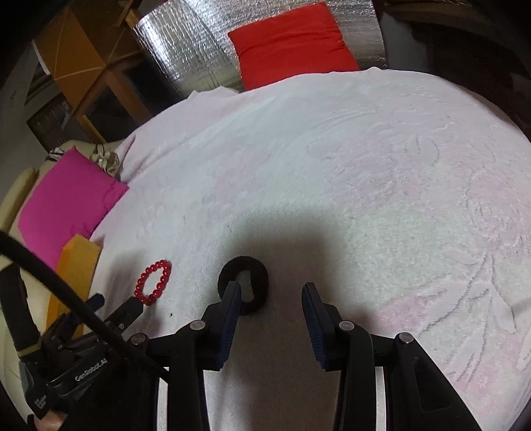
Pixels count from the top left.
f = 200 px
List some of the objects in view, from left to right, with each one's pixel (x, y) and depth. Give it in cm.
- red bead bracelet: [165, 265], 21.5 cm
- black hair tie: [259, 274], 15.2 cm

